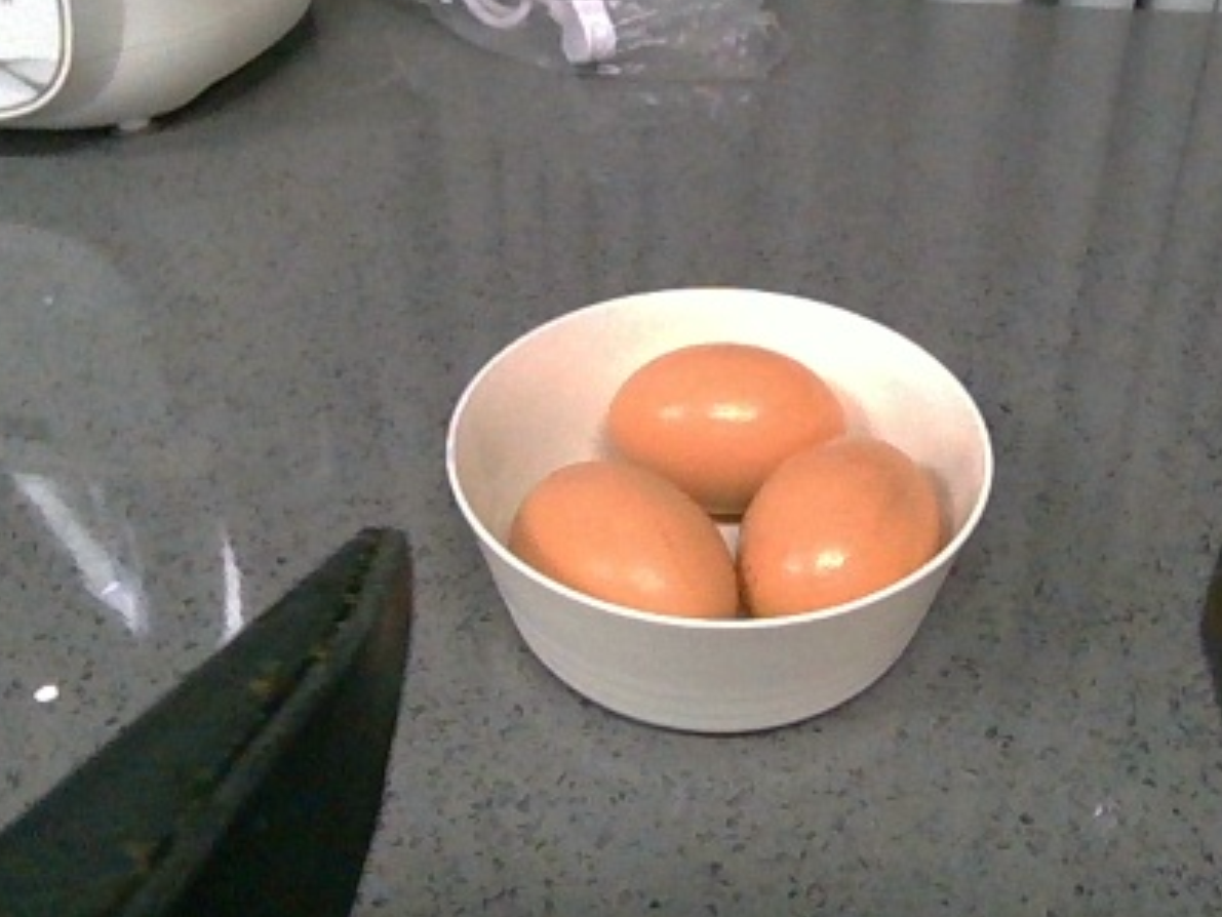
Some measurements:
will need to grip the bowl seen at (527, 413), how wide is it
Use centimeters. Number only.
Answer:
11.0
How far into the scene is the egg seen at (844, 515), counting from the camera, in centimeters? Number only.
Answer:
24.9
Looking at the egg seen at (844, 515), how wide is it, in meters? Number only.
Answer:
0.044
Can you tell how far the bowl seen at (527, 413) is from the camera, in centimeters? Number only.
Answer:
29.3
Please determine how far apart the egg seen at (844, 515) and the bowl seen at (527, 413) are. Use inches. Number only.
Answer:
3.3
